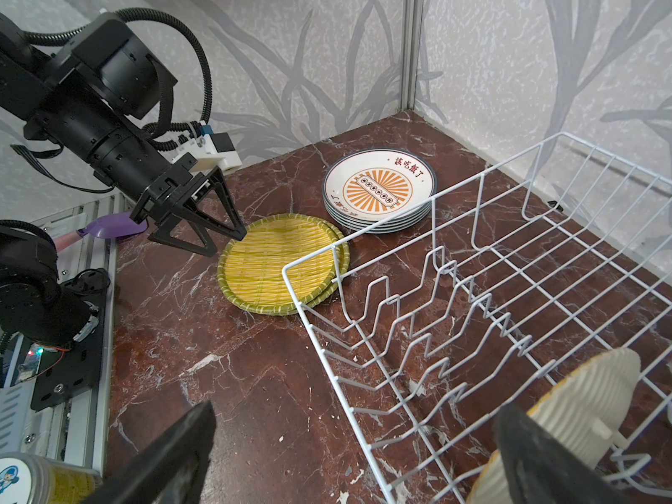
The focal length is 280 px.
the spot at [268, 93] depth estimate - 25.4 in
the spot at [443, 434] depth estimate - 11.4 in
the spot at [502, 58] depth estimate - 19.7 in
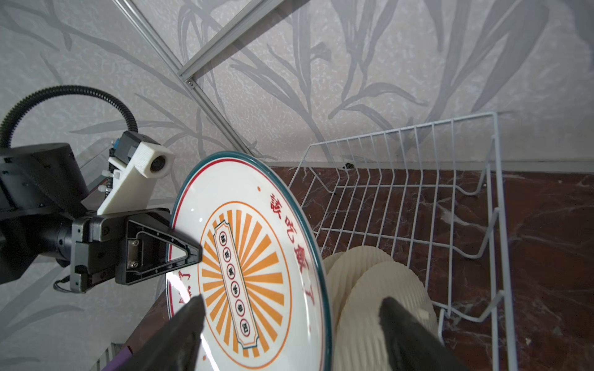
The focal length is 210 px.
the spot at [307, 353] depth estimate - 4.9 in
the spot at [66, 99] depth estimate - 21.3 in
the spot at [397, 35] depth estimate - 13.2 in
